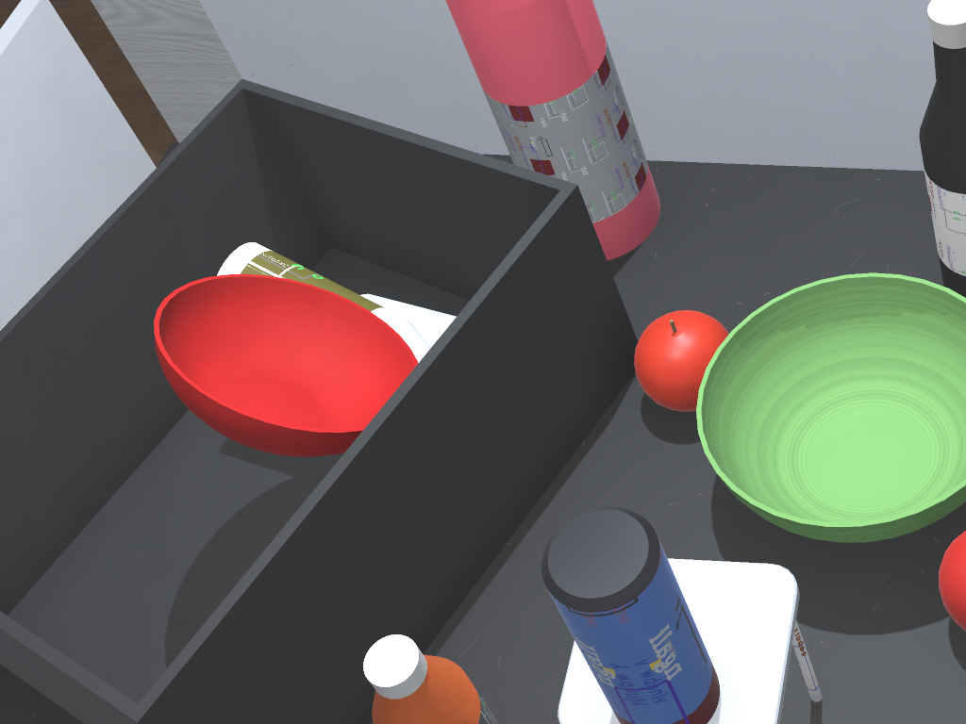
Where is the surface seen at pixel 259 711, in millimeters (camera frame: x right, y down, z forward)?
(-124, 194, 924)

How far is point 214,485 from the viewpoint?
116.8cm

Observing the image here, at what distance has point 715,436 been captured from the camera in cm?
100.2

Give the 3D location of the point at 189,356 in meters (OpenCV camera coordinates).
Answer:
(-0.178, -0.003, 1.011)

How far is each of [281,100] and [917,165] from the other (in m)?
0.52

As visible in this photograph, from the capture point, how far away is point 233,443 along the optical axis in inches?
46.74

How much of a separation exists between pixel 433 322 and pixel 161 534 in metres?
0.24

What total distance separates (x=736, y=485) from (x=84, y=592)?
460mm

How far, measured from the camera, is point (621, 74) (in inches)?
53.60

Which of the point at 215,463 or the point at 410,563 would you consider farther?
the point at 215,463

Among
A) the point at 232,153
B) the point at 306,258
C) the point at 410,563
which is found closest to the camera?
the point at 410,563

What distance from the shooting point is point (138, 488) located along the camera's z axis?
118.9cm

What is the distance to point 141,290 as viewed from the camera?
3.778 ft

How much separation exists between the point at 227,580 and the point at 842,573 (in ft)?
1.33

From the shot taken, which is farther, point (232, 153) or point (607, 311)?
point (232, 153)

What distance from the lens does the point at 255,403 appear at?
3.316 feet

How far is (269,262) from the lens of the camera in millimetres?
1099
